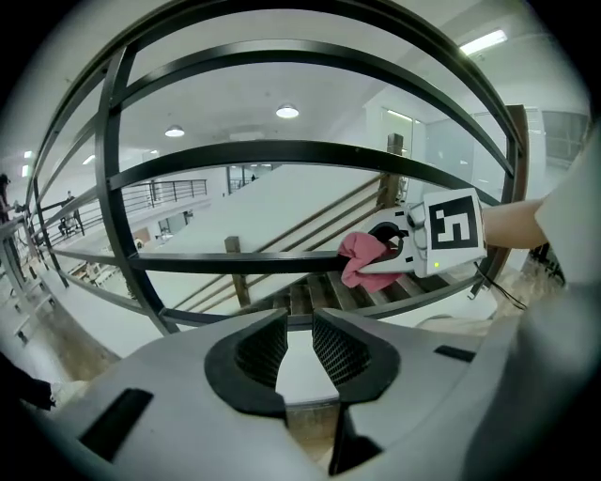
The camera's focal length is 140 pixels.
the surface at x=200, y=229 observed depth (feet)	5.7
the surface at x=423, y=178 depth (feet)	0.7
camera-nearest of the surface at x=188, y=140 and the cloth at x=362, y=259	cloth at x=362, y=259
